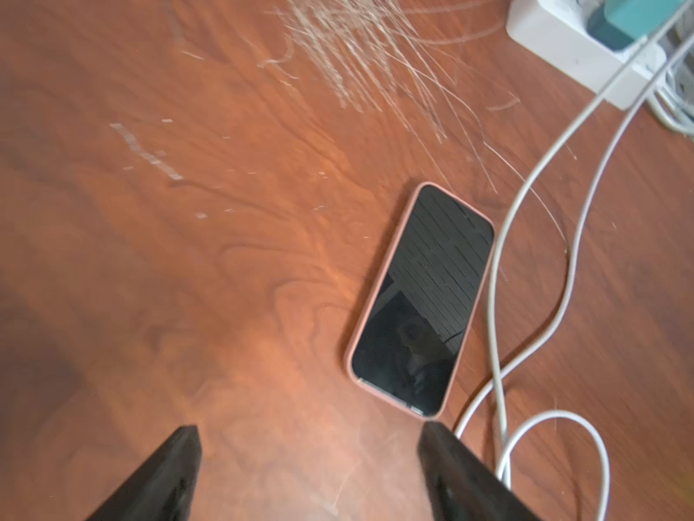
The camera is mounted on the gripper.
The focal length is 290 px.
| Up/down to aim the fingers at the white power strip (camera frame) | Up |
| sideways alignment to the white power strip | Right 21.9 centimeters |
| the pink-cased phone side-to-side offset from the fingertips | Right 4.7 centimeters |
